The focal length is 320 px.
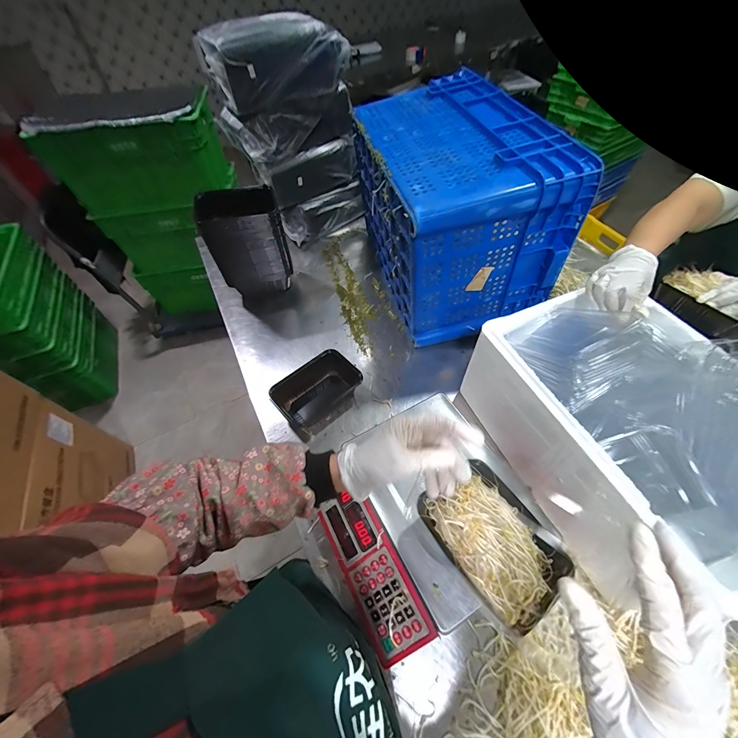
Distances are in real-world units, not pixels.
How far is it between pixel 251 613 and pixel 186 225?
1.61m

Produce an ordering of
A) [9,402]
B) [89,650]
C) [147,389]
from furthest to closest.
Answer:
[147,389] → [9,402] → [89,650]

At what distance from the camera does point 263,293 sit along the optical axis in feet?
3.03

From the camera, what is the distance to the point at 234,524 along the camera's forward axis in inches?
13.07

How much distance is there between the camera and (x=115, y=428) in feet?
5.42

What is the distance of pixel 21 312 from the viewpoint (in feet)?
4.10

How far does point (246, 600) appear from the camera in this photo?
0.858ft

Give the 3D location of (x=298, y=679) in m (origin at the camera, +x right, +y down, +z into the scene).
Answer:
(-0.054, 0.234, 0.241)

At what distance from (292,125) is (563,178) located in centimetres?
71.2

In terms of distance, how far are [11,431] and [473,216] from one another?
1363 millimetres

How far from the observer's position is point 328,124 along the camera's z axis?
0.92 metres

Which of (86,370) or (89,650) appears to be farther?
(86,370)

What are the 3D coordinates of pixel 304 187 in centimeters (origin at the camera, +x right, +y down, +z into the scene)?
(-20.0, -56.5, 99.5)

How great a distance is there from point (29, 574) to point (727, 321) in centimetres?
102.6

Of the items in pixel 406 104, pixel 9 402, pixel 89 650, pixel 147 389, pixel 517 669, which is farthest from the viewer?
pixel 147 389

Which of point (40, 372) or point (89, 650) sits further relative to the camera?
point (40, 372)

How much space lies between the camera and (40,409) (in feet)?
3.52

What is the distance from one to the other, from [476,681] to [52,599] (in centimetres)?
53.5

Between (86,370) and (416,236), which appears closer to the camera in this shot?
(416,236)

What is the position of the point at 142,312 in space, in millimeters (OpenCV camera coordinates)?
(-1479, -368, 2086)

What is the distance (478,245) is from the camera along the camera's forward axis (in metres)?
0.60

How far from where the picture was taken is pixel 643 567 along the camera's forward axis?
211 mm

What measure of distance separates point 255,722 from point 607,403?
1.888 ft
